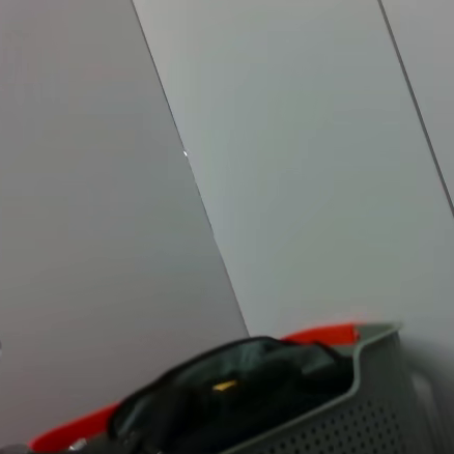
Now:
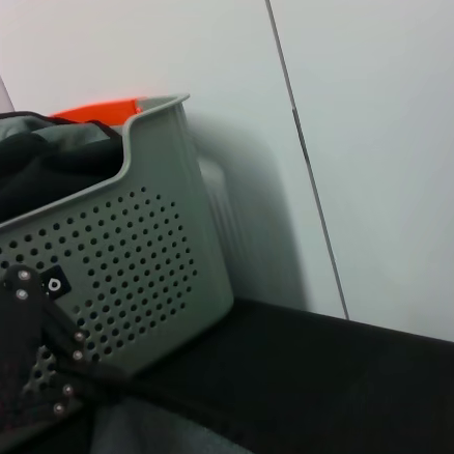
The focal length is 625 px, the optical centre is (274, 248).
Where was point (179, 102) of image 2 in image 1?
[396, 330]
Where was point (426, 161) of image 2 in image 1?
out of view
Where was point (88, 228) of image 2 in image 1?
[327, 436]
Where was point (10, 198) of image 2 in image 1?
[272, 412]
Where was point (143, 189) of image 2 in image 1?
[369, 403]
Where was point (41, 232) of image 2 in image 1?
[293, 439]
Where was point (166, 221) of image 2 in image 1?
[388, 430]
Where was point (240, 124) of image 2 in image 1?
[446, 344]
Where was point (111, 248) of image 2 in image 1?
[344, 453]
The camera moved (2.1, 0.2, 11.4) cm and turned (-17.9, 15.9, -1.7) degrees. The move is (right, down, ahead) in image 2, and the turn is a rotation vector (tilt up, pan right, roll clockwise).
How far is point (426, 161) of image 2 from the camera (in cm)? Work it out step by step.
Same point in image 1: out of view, so can't triangulate
Depth ≈ 45.6 cm
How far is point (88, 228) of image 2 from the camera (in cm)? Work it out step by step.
Same point in image 1: (327, 436)
Lens distortion: small
Corrected for the turn = (327, 436) rotated by (17.9, -15.9, 1.7) degrees = (149, 234)
Parallax in x = 149 - 88 = 61 px
Pixels from centre = 149 - 274 = -125 px
Depth = (focal length · move right - pixels from centre · move ahead) / parallax = (625 · 2.1 - (-125) · 11.4) / 61 = (1312.5 - (-1425)) / 61 = 2737.5 / 61 = 44.9 cm
